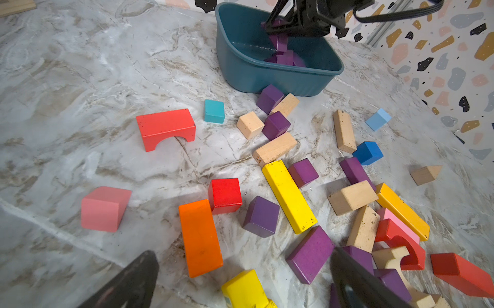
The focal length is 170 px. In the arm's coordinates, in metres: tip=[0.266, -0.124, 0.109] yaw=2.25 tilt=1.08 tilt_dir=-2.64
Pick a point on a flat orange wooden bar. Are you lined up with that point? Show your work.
Flat orange wooden bar: at (198, 238)
Going straight down, the gripper lands at: (221, 264)
Error right in the image ≈ -0.022 m
Error up in the image ≈ 0.019 m
Image right, in the arm's axes = (cos(yaw), sin(yaw)) = (cos(2.25), sin(2.25)) = (-0.628, 0.778)
Image up, in the arm's axes = (-sin(yaw), cos(yaw)) = (-0.778, -0.628)
Move = error right × image right + error up × image up = -0.022 × (-0.628, 0.778) + 0.019 × (-0.778, -0.628) = (-0.001, -0.029) m
New position = tip + move = (0.266, -0.124) + (-0.001, -0.029) = (0.265, -0.153) m
Distance to move = √((-0.001)² + (-0.029)²) = 0.029 m
Lined up (within 0.02 m)? 0.029 ≥ 0.02, so no
